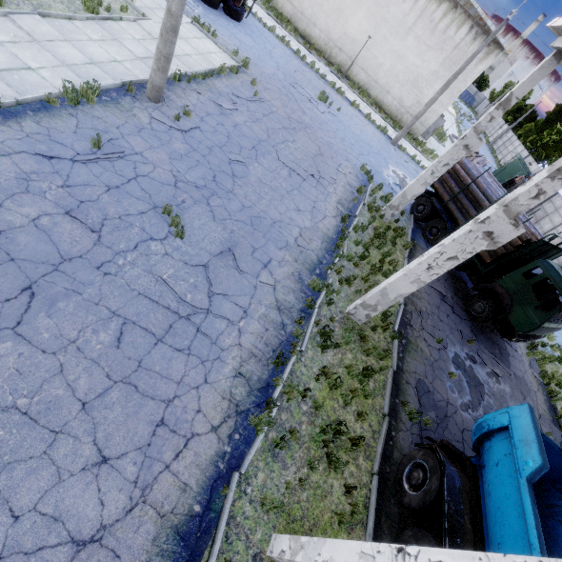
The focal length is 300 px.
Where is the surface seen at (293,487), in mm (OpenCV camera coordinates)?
(259, 3982, 6019)

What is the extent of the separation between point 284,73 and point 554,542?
72.3 ft

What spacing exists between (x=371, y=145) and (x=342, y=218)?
10137 mm

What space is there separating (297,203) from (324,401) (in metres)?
7.05

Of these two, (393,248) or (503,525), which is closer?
(503,525)

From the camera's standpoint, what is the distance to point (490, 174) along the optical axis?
1576 centimetres

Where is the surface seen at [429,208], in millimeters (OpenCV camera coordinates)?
(7767, -3832, 15676)

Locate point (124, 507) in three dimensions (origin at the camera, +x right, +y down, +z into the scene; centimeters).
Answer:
(-230, 333, 465)

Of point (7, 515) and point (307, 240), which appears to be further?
point (307, 240)

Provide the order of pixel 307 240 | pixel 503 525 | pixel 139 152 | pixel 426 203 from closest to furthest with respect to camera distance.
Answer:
pixel 503 525 → pixel 139 152 → pixel 307 240 → pixel 426 203

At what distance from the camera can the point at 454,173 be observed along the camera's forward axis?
14594mm

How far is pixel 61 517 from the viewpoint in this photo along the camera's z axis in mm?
4275

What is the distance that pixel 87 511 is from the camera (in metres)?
4.43

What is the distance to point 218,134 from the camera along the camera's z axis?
11.0 m

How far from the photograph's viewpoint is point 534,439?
17.2ft

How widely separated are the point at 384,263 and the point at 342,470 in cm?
781

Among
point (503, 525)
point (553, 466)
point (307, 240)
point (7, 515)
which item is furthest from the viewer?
point (307, 240)

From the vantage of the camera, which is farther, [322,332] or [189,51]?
[189,51]

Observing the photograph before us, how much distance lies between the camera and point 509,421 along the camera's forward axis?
5.83 metres

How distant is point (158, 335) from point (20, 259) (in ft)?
9.13

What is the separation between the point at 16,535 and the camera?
4.01 m

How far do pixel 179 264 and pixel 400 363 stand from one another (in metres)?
7.23

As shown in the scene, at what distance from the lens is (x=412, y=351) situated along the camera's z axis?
10221 millimetres
